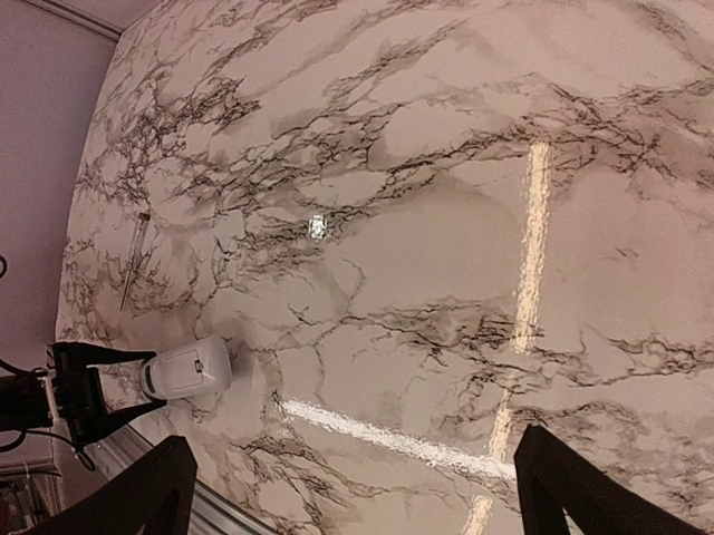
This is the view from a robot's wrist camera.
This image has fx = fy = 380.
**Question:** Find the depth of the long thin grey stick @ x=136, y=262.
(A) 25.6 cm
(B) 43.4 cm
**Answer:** B

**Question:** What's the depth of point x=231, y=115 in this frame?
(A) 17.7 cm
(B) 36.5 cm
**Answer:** B

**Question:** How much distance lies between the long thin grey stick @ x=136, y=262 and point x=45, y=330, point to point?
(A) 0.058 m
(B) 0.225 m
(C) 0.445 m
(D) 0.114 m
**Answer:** C

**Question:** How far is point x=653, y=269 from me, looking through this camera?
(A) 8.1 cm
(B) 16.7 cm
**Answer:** B

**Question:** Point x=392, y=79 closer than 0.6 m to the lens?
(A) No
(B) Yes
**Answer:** B

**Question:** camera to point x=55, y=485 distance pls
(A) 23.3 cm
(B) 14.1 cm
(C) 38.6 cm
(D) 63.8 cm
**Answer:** D

